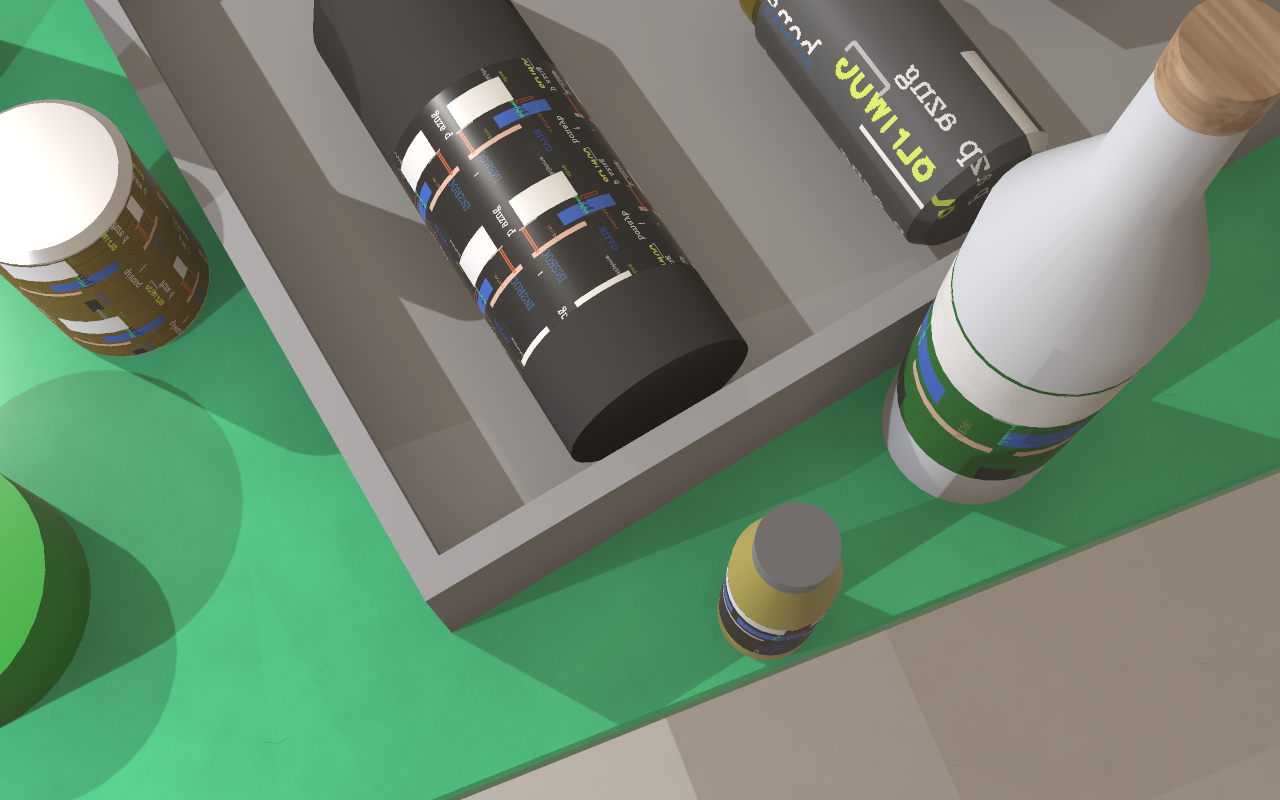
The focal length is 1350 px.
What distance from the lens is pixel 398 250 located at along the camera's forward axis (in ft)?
2.110

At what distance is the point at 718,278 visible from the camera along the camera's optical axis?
0.638 metres

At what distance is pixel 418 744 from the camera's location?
57.2cm

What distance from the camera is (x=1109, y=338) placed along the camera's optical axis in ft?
1.388

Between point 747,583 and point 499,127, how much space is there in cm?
21.8

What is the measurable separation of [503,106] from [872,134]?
0.163 m

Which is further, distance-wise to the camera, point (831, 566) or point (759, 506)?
point (759, 506)

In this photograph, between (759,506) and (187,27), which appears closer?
(759,506)

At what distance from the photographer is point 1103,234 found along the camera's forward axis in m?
0.396

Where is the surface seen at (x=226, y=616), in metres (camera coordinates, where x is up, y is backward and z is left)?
(-0.094, -0.590, 0.180)

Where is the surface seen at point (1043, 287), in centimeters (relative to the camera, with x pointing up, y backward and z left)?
(3.5, -41.9, -12.5)

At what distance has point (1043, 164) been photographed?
0.425m

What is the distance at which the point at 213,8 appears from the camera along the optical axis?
68.7 cm

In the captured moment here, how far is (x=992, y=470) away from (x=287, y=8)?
41.7 cm

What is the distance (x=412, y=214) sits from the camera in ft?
2.131

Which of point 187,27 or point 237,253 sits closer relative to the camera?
point 237,253

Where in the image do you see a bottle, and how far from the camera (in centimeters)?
(1079, 268), 40.8 centimeters

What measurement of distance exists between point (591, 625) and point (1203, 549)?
3.544ft
